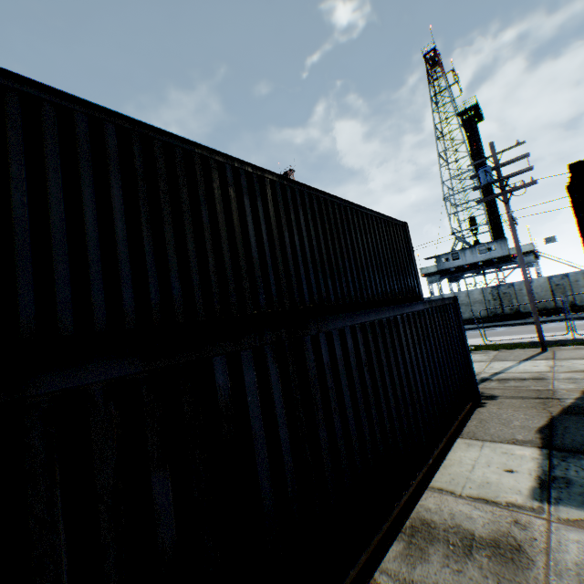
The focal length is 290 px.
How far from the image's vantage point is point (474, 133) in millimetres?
35750

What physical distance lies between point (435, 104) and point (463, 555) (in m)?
50.4

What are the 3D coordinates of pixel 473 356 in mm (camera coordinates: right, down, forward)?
(8810, 3129, 14203)

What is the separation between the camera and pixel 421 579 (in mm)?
3209

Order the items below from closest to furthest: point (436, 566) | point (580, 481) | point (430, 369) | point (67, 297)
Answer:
1. point (67, 297)
2. point (436, 566)
3. point (580, 481)
4. point (430, 369)

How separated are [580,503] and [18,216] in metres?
7.52

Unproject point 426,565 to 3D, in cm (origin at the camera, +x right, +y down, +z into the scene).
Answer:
(156, 316, 338)

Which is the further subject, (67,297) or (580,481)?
(580,481)

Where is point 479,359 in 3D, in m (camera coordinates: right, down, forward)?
(8.60, 3.08, 13.39)

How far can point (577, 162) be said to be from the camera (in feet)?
25.6

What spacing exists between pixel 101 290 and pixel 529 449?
7444 mm

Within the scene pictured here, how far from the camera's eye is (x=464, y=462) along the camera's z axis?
5.33 m

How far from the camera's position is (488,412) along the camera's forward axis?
288 inches

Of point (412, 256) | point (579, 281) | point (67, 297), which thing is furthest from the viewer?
point (579, 281)

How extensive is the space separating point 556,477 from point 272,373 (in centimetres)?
499

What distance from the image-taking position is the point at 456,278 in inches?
1674

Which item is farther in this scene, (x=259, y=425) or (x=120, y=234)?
(x=120, y=234)

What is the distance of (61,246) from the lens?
3.05m

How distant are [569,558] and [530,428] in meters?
3.63

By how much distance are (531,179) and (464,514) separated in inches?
576

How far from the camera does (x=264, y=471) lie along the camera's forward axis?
8.63 ft

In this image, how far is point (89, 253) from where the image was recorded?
10.6 feet

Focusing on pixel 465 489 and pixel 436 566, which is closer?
pixel 436 566
